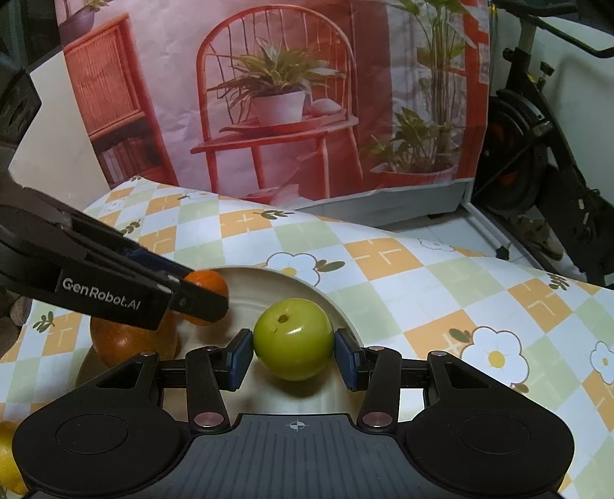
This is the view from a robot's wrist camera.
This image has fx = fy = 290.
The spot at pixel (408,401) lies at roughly 5.8 inches from the camera.
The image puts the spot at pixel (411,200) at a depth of 37.4 inches.
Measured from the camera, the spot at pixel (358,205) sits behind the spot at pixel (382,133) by 6.5 inches.
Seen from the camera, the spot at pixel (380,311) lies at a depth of 8.1 inches.
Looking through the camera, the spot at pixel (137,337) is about 5.8 inches away.
